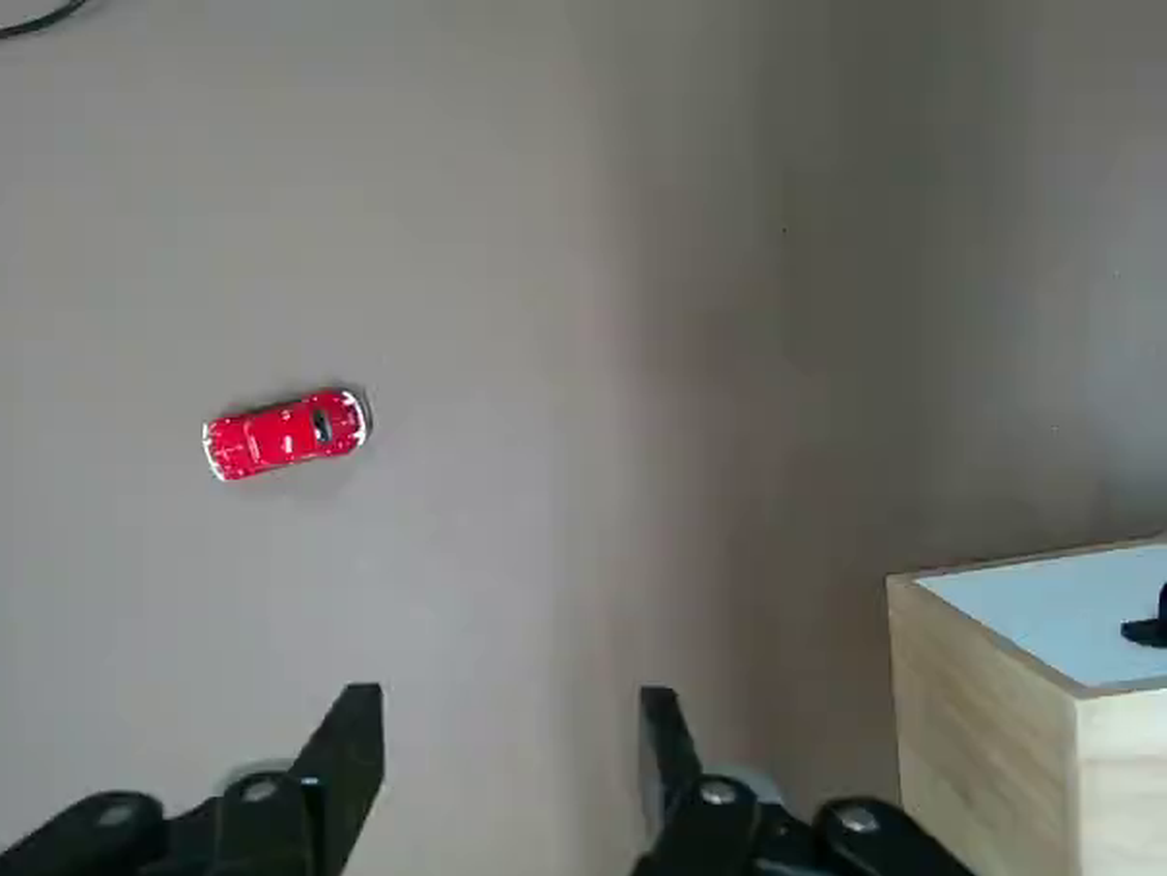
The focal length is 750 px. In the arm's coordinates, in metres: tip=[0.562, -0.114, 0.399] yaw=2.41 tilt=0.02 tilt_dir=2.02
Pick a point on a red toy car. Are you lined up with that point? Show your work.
Red toy car: pixel (254, 443)
Where the gripper would land: (540, 471)
Offset right in the image ≈ -0.201 m
Offset up in the image ≈ 0.024 m
Image right, in the arm's axes = (cos(yaw), sin(yaw)) = (cos(2.41), sin(2.41)) = (-0.744, 0.668)
Image up, in the arm's axes = (-sin(yaw), cos(yaw)) = (-0.668, -0.744)
Move = offset right * image right + offset up * image up = -0.201 * (-0.744, 0.668) + 0.024 * (-0.668, -0.744) = (0.134, -0.152) m
Goal = tip + move = (0.562, -0.114) + (0.134, -0.152) = (0.696, -0.266) m
Length of the move = sqrt(0.134^2 + (-0.152)^2) = 0.203 m
Lined up (within 0.02 m)? 0.203 >= 0.02, so no
